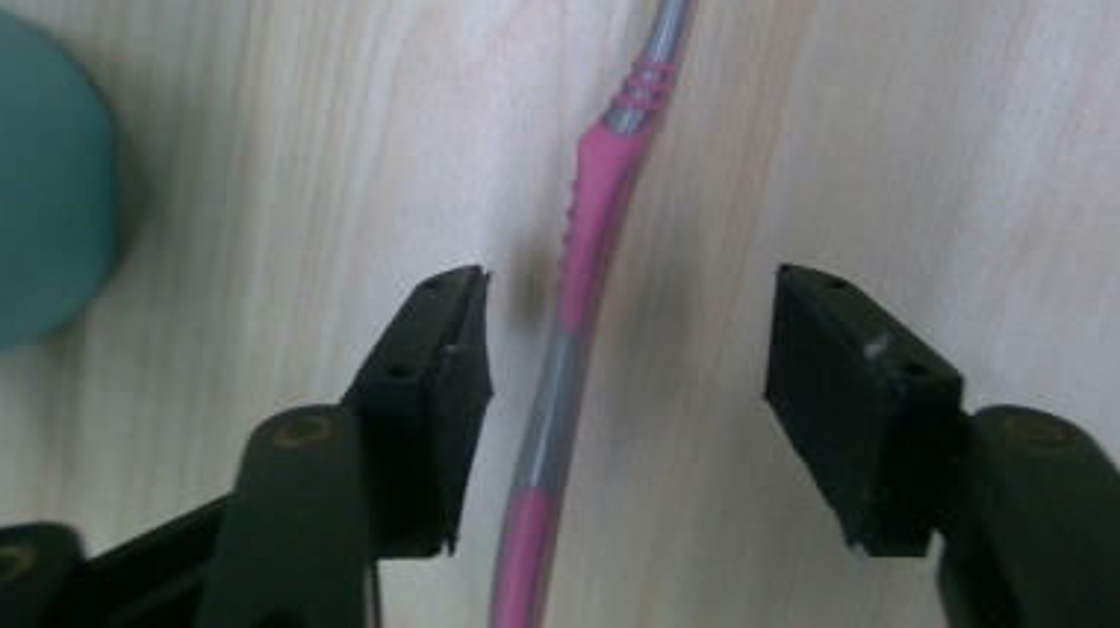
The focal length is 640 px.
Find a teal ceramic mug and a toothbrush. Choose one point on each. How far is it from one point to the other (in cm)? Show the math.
Teal ceramic mug: at (28, 119), depth ≈ 10.7 cm
Toothbrush: at (614, 145), depth ≈ 11.8 cm
Gap in the image plane ≈ 9.9 cm
Depth gap = 11.8 - 10.7 = 1.1 cm
Total distance = √(gap in the image plane² + depth gap²) = √(9.9² + 1.1²) = 10.0 cm
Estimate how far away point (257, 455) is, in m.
0.063
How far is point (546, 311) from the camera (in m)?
0.130
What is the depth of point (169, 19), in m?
0.125
